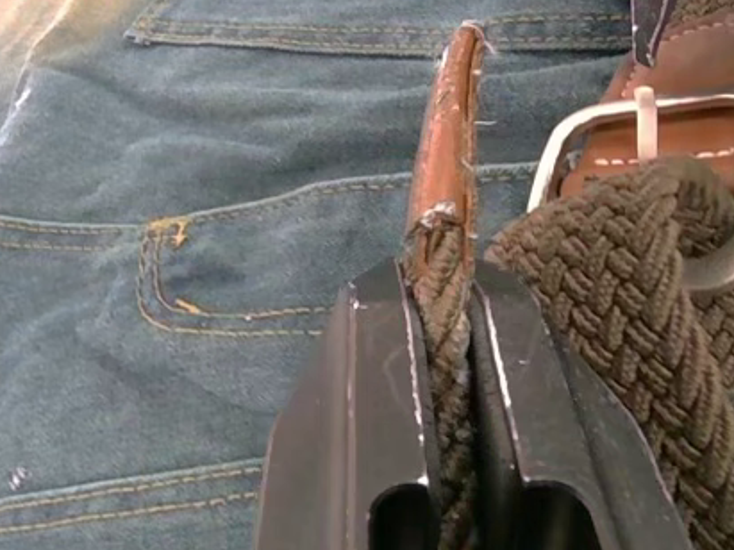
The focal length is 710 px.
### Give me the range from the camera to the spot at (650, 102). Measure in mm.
I'd estimate 121 mm.

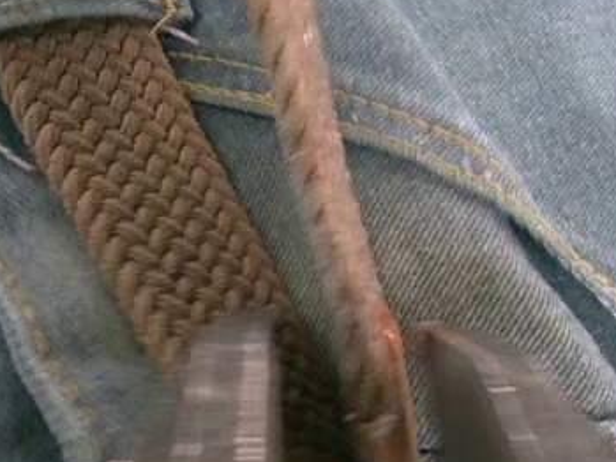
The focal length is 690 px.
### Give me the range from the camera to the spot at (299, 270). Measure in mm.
I'd estimate 103 mm.

